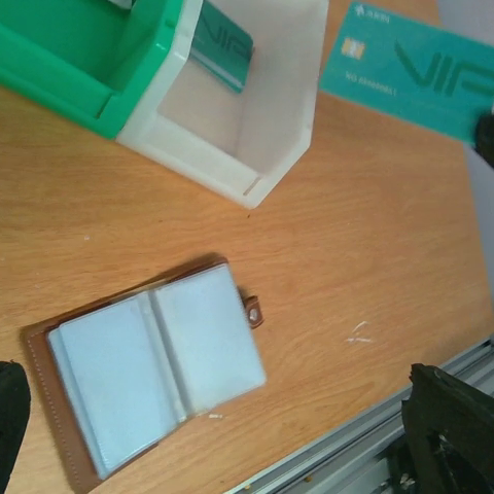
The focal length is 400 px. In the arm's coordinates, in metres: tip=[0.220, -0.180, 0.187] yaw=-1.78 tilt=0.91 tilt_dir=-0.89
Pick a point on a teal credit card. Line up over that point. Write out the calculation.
Teal credit card: pixel (418, 72)
Going straight down, the gripper lands at: (26, 350)
Offset right in the picture ≈ 0.130 m
Offset up in the picture ≈ 0.141 m
Picture right, in the arm's axes = (cos(yaw), sin(yaw)) = (cos(-1.78), sin(-1.78)) = (-0.208, -0.978)
Picture up, in the arm's axes = (-sin(yaw), cos(yaw)) = (0.978, -0.208)
Move = offset right × picture right + offset up × picture up = 0.130 × (-0.208, -0.978) + 0.141 × (0.978, -0.208) = (0.111, -0.156) m
New position = tip + move = (0.220, -0.180) + (0.111, -0.156) = (0.331, -0.336) m
Length of the move = √(0.111² + (-0.156)²) = 0.191 m
Lined up before moving (within 0.02 m)? 0.191 ≥ 0.02, so no
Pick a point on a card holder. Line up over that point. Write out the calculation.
Card holder: pixel (171, 357)
Going straight down, the gripper lands at: (26, 350)
Offset right in the picture ≈ 0.093 m
Offset up in the picture ≈ -0.007 m
Picture right, in the arm's axes = (cos(yaw), sin(yaw)) = (cos(-1.78), sin(-1.78)) = (-0.208, -0.978)
Picture up, in the arm's axes = (-sin(yaw), cos(yaw)) = (0.978, -0.208)
Move = offset right × picture right + offset up × picture up = 0.093 × (-0.208, -0.978) + (-0.007) × (0.978, -0.208) = (-0.026, -0.089) m
New position = tip + move = (0.220, -0.180) + (-0.026, -0.089) = (0.194, -0.269) m
Length of the move = √((-0.026)² + (-0.089)²) = 0.093 m
Lined up before moving (within 0.02 m)? 0.093 ≥ 0.02, so no
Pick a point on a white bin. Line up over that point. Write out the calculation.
White bin: pixel (235, 143)
Going straight down, the gripper lands at: (26, 350)
Offset right in the picture ≈ 0.151 m
Offset up in the picture ≈ 0.171 m
Picture right, in the arm's axes = (cos(yaw), sin(yaw)) = (cos(-1.78), sin(-1.78)) = (-0.208, -0.978)
Picture up, in the arm's axes = (-sin(yaw), cos(yaw)) = (0.978, -0.208)
Move = offset right × picture right + offset up × picture up = 0.151 × (-0.208, -0.978) + 0.171 × (0.978, -0.208) = (0.136, -0.183) m
New position = tip + move = (0.220, -0.180) + (0.136, -0.183) = (0.356, -0.363) m
Length of the move = √(0.136² + (-0.183)²) = 0.228 m
Lined up before moving (within 0.02 m)? 0.228 ≥ 0.02, so no
